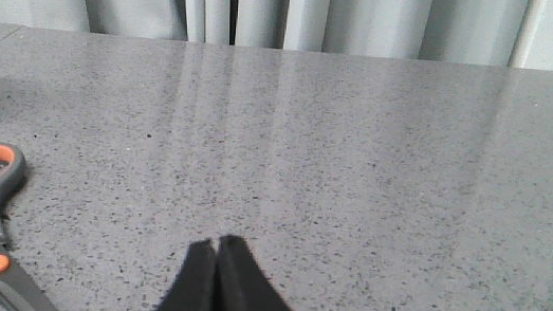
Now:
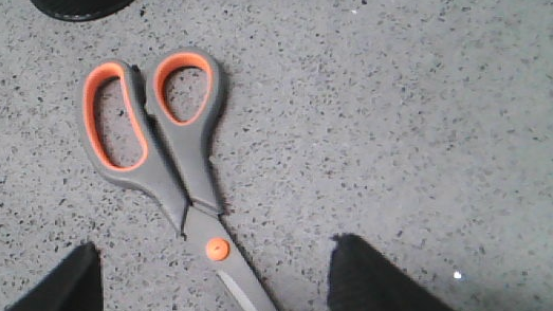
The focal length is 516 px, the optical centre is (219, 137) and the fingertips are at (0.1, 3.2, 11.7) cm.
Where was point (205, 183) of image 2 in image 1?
out of view
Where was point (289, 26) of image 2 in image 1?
[88, 145]
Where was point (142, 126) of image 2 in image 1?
out of view
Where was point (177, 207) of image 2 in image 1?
out of view
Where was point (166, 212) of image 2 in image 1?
out of view
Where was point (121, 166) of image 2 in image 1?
out of view
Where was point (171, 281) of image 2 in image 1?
out of view
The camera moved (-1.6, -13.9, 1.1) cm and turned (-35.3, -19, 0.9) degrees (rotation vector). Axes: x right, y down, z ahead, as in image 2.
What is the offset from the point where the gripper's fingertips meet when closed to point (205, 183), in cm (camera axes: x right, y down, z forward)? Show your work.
In image 1: out of view, so can't triangulate
Depth ~ 23.5 cm
Right of the camera = (x - centre x) * depth / focal length = (205 - 219) * 23.5 / 516 = -0.6 cm
Down from the camera = (y - centre y) * depth / focal length = (183 - 137) * 23.5 / 516 = 2.1 cm
Offset = (right, down, depth) - fingertips = (-0.6, 2.1, 23.5) - (0.1, 3.2, 11.7) = (-0.7, -1.1, 11.8) cm
Would closing now pinch that exact spot? no
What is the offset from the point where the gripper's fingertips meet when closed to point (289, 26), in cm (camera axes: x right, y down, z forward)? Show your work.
In image 1: (88, 145)
Lens distortion: small
With the camera's turn undone = (88, 145) rotated by (35.3, 19, -0.9) degrees = (256, -213)
Disparity in y = -213 - 26 = -239 px
Pixels from centre = -213 - 137 = -350 px
Depth = (focal length * move down - pixels from centre * move ahead) / disparity = (516 * (-13.9) - (-350) * 1.1) / (-239) = (-7172.4 - (-385)) / (-239) = -6787.4 / (-239) = 28.4 cm
Right of the camera = (x - centre x) * depth / focal length = (289 - 219) * 28.4 / 516 = 3.9 cm
Down from the camera = (y - centre y) * depth / focal length = (26 - 137) * 28.4 / 516 = -6.1 cm
Offset = (right, down, depth) - fingertips = (3.9, -6.1, 28.4) - (0.1, 3.2, 11.7) = (3.8, -9.3, 16.7) cm
Would closing now pinch that exact spot? no
